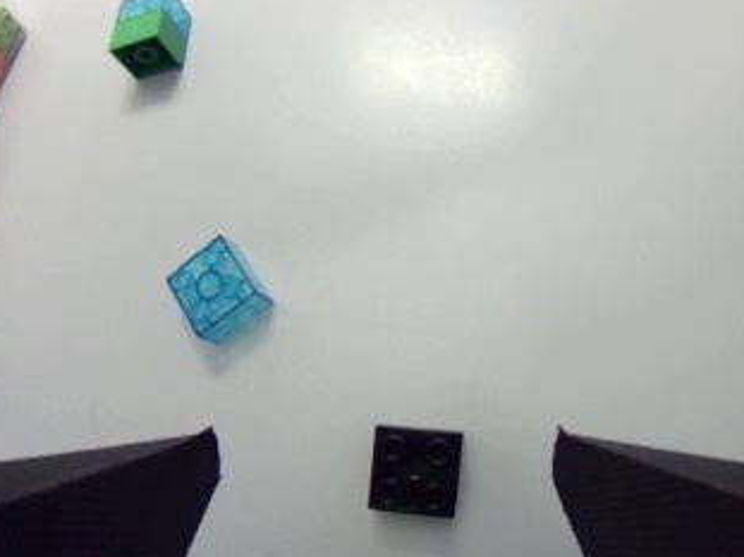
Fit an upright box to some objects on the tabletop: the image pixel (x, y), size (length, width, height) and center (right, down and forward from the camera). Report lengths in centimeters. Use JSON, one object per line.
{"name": "translucent blue toy brick", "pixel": [216, 292], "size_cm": [3.5, 3.3, 2.0], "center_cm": [-6.3, 0.5, 22.2]}

